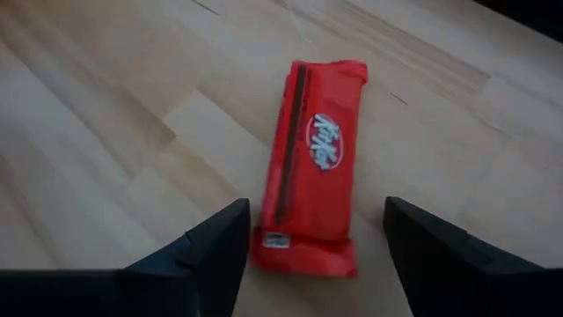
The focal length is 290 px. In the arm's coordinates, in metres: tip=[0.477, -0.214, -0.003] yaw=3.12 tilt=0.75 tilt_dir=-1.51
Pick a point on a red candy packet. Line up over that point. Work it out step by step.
Red candy packet: at (302, 242)
Going straight down, the gripper lands at: (311, 208)
Offset right in the image: about -0.004 m
Offset up in the image: about -0.013 m
Image right, in the arm's axes = (cos(yaw), sin(yaw)) = (cos(3.12), sin(3.12)) = (-1.000, 0.022)
Image up, in the arm's axes = (-sin(yaw), cos(yaw)) = (-0.022, -1.000)
Move = offset right * image right + offset up * image up = -0.004 * (-1.000, 0.022) + (-0.013) * (-0.022, -1.000) = (0.004, 0.013) m
New position = tip + move = (0.477, -0.214) + (0.004, 0.013) = (0.481, -0.201) m
Distance to move = sqrt(0.004^2 + 0.013^2) = 0.014 m
Lined up before the move (within 0.02 m)? 0.014 < 0.02, so yes
